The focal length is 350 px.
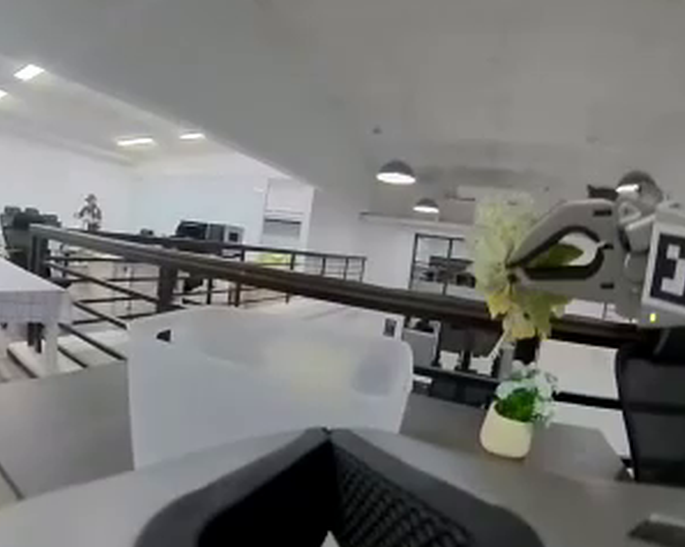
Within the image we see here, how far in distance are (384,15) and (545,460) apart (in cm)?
378.7

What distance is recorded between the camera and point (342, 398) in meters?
0.33

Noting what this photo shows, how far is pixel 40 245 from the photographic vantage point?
79.34 inches

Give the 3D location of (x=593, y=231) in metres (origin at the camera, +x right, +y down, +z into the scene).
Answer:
(0.224, -0.034, 0.274)

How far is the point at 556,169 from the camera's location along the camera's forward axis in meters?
5.56

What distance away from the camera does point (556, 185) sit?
19.817 ft

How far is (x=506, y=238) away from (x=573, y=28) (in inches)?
151.91

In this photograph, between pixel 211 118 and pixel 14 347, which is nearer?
pixel 14 347

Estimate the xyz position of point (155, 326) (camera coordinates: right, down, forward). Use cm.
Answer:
(-26.6, 7.9, 45.6)

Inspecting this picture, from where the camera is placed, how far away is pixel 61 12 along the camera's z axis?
1.64 m

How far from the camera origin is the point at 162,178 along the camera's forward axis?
19.246ft

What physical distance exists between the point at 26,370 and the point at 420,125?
5687 mm

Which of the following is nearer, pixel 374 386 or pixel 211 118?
pixel 374 386

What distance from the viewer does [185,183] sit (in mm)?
5843

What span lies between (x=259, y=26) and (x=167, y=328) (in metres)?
3.94

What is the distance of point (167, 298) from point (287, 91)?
3557 mm

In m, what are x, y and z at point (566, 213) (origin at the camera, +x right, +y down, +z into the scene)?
(0.205, -0.053, 0.289)

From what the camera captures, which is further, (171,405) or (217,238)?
(217,238)

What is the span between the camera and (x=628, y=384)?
653 mm

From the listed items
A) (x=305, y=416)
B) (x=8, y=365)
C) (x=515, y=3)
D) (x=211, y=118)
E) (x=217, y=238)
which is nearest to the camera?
(x=305, y=416)

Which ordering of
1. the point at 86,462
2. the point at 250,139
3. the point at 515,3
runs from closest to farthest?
the point at 86,462, the point at 515,3, the point at 250,139

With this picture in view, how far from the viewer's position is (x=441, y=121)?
497.2 centimetres

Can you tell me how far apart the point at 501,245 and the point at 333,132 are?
216.57 inches
